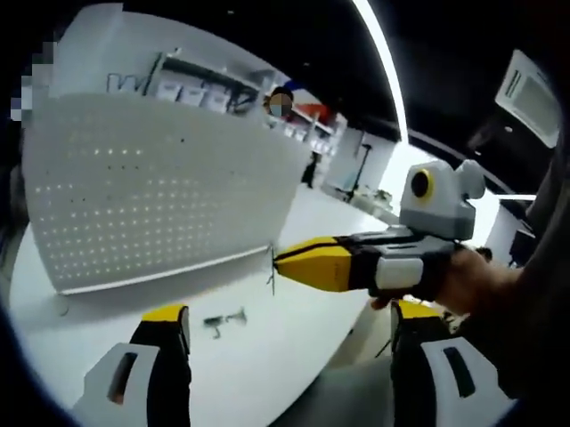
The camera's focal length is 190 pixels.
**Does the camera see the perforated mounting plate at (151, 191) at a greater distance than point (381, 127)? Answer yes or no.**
No

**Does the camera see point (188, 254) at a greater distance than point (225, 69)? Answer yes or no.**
No

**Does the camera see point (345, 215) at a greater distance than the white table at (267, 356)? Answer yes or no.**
Yes

